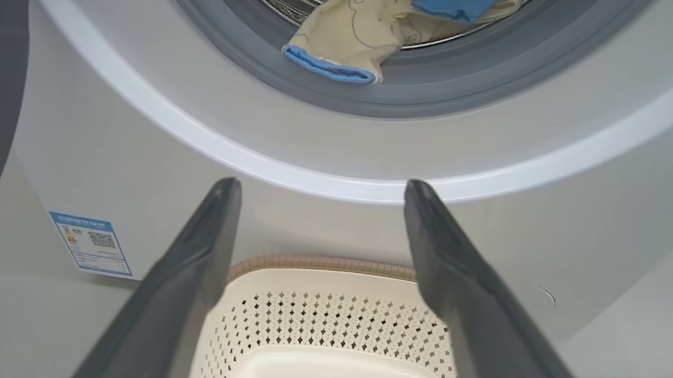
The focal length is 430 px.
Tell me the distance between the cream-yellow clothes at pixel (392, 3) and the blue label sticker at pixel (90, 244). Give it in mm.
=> 371
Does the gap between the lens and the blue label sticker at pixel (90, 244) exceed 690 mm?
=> no
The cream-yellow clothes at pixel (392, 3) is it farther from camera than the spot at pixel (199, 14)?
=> yes
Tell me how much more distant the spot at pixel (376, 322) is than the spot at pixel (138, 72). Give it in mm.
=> 180
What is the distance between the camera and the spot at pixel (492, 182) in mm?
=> 342
